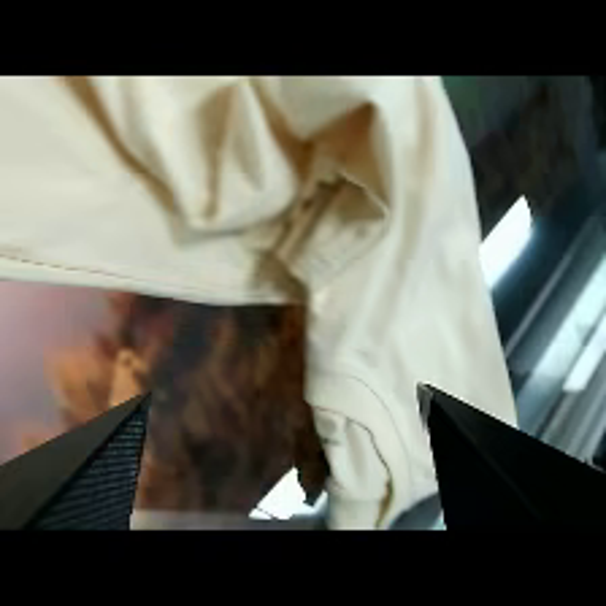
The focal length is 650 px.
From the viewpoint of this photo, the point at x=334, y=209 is 344 mm away.
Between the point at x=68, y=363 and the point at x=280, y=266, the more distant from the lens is the point at x=280, y=266.
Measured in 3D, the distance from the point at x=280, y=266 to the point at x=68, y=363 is 124 mm.
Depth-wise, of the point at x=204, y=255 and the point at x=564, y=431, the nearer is the point at x=204, y=255.
